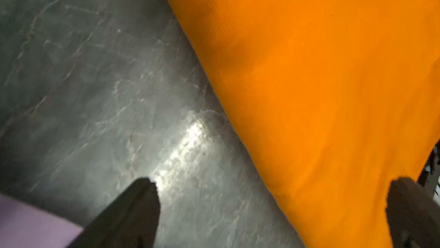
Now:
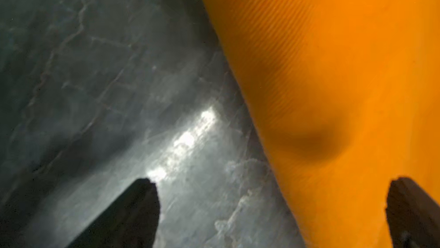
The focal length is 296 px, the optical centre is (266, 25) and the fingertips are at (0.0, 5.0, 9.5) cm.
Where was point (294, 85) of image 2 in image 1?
[224, 22]
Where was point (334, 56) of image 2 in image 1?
[254, 0]
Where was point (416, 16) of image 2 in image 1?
out of view
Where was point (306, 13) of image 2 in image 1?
out of view
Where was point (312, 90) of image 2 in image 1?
[239, 27]
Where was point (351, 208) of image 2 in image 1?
[286, 129]
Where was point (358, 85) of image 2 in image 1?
[278, 25]
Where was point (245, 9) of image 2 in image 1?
out of view
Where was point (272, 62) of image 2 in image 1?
[206, 6]
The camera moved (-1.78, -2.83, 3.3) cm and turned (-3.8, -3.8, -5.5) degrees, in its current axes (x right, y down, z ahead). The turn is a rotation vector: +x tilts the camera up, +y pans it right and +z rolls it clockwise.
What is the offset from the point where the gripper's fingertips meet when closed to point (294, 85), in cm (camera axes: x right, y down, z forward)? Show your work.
Match in image 1: (224, 22)
Lens distortion: small
With the camera's turn undone = (224, 22) rotated by (3.8, 3.8, 5.5) degrees = (245, -1)
Shift in y = -1 − 85 = -86 px
Pixels from centre = -1 − 25 = -26 px
Depth = (focal length × move down − pixels from centre × move ahead) ÷ shift = (296 × (-2.83) − (-26) × 3.3) ÷ (-86) = (-837.68 − (-85.8)) ÷ (-86) = -751.88 ÷ (-86) = 8.7 cm
Right of the camera ≈ 0.8 cm
Down from the camera ≈ 1.6 cm
Offset = (right, down, depth) − fingertips = (0.8, 1.6, 8.7) − (0.0, 5.0, 9.5) = (0.8, -3.4, -0.8) cm
Would closing now pinch that exact spot? no
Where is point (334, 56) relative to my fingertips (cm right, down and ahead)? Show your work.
Match in image 1: (254, 0)
Lens distortion: small
With the camera's turn undone = (254, 0) rotated by (3.8, 3.8, 5.5) degrees = (277, -20)
Shift in y = -20 − 56 = -76 px
Pixels from centre = -20 − 25 = -45 px
Depth = (focal length × move down − pixels from centre × move ahead) ÷ shift = (296 × (-2.83) − (-45) × 3.3) ÷ (-76) = (-837.68 − (-148.5)) ÷ (-76) = -689.18 ÷ (-76) = 9.1 cm
Right of the camera = (x − centre x) × depth ÷ focal length = (334 − 266) × 9.1 ÷ 296 = 2.1 cm
Down from the camera = (y − centre y) × depth ÷ focal length = (56 − 25) × 9.1 ÷ 296 = 1.0 cm
Offset = (right, down, depth) − fingertips = (2.1, 1.0, 9.1) − (0.0, 5.0, 9.5) = (2.1, -4.0, -0.4) cm
Would closing now pinch that exact spot? no
